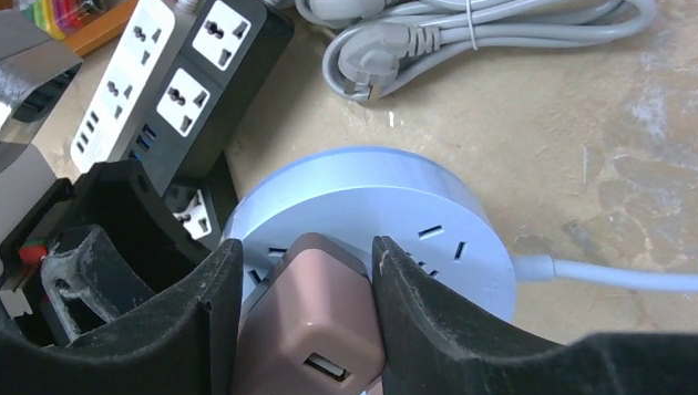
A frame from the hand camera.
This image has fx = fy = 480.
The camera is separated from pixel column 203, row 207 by 33 cm.
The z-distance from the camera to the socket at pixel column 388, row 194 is 15 cm.
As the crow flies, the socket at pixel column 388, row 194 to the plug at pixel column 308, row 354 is 5 cm.
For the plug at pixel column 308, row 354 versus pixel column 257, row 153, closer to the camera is the plug at pixel column 308, row 354.
